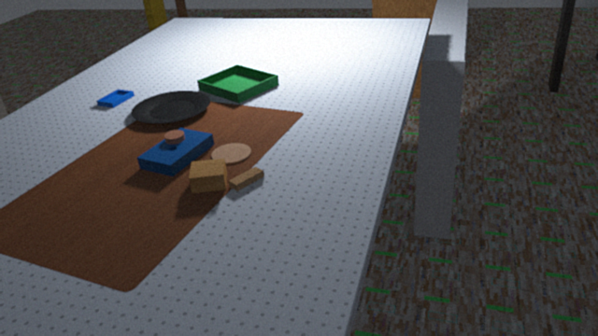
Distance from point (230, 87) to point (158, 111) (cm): 22.0
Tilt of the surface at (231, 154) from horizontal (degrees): 0
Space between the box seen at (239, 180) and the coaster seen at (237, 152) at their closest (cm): 6.1
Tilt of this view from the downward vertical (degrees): 59
